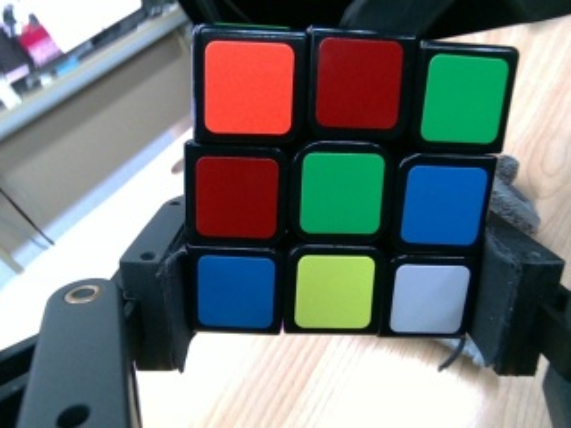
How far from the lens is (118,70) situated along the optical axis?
1575mm

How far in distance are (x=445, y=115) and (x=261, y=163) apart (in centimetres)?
3.7

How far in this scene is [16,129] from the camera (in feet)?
4.367

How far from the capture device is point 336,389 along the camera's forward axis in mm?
189

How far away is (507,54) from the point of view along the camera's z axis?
0.241ft

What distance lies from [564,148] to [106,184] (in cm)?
162.6

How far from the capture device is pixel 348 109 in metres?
0.075

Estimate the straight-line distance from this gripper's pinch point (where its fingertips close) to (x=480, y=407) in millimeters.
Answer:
116

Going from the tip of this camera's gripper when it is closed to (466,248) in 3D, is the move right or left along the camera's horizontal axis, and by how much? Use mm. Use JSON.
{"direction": "right", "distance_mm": 30}

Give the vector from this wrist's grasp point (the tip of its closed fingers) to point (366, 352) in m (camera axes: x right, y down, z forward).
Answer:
(0.033, 0.069, 0.086)

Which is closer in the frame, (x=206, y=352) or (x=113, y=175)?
(x=206, y=352)

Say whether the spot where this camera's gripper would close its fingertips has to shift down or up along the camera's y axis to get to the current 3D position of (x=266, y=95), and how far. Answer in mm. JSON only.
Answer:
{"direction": "up", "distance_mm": 25}

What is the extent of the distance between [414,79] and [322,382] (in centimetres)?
16.4

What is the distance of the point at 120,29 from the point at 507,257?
2164 millimetres

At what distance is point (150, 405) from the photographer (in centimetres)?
22.6

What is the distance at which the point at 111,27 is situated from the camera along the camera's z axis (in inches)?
72.83

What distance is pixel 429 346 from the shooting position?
0.614 ft

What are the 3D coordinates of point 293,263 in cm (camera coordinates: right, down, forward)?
(0.2, 1.0, 8.2)

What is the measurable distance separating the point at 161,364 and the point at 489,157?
78 mm

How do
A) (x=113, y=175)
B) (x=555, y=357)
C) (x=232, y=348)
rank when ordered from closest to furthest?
1. (x=555, y=357)
2. (x=232, y=348)
3. (x=113, y=175)

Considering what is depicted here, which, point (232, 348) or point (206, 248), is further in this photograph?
point (232, 348)

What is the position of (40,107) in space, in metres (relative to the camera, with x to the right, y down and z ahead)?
(-0.882, -0.381, 1.366)

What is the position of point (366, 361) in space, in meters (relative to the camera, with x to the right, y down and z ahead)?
(0.041, 0.074, 0.194)

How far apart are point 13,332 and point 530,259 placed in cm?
41.6

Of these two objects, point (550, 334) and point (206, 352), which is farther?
point (206, 352)

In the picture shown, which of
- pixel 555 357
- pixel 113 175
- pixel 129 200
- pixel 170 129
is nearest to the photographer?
pixel 555 357

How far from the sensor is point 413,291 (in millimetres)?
83
